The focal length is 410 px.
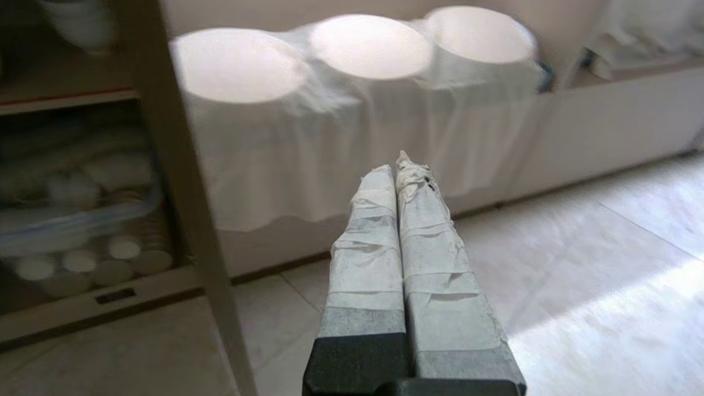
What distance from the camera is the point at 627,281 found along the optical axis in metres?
1.114

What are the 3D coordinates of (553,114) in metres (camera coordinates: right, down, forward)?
(0.508, -0.211, 1.000)

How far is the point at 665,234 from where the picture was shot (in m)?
1.252

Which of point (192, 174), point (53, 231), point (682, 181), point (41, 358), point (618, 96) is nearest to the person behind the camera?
point (192, 174)

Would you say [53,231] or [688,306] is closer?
[53,231]

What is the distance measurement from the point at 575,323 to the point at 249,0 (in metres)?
1.100

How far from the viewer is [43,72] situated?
2.231 feet

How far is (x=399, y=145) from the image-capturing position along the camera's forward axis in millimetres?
840

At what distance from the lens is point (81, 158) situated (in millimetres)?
851

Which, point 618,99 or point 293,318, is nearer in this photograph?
point 293,318

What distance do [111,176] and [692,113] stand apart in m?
1.721

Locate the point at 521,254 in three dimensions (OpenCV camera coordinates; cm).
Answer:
(49.2, 16.2, 115.3)

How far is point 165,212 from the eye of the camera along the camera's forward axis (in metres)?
0.849

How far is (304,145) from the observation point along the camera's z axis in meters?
0.751

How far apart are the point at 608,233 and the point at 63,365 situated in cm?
147.3

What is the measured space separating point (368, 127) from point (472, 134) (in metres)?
0.276

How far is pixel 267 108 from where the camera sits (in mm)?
690

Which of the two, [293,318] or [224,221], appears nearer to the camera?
[224,221]

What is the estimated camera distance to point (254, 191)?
0.770m

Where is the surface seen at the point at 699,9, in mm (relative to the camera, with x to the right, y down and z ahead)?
(965, -525, 1086)

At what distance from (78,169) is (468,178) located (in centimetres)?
86.4

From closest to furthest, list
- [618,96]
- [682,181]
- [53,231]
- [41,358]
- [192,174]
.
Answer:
[192,174] < [53,231] < [41,358] < [618,96] < [682,181]

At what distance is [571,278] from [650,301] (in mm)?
214
